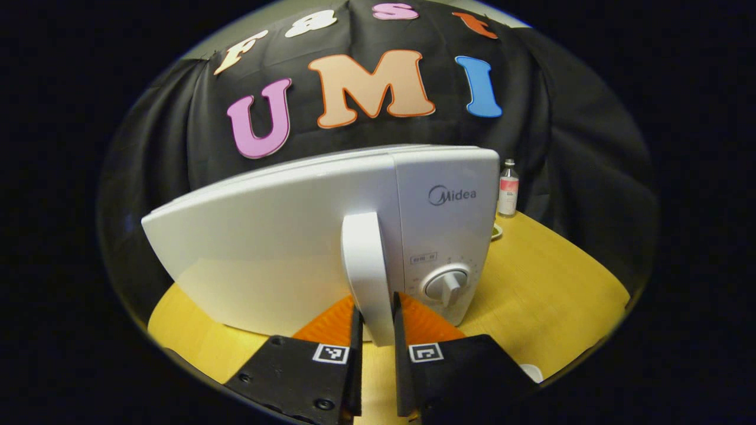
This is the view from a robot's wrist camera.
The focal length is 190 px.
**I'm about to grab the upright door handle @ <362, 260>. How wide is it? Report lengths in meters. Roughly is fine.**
The real width of the upright door handle @ <362, 260> is roughly 0.02 meters.

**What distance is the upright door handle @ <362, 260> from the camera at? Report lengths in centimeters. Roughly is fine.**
The distance from the camera to the upright door handle @ <362, 260> is 9 centimeters.

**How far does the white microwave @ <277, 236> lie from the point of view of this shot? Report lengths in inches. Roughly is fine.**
The range from the camera to the white microwave @ <277, 236> is 4 inches.

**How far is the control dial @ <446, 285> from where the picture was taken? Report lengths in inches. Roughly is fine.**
Measured from the camera, the control dial @ <446, 285> is 5 inches away.

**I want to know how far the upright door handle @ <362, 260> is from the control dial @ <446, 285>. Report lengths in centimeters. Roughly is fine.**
The straight-line distance between the upright door handle @ <362, 260> and the control dial @ <446, 285> is 8 centimeters.

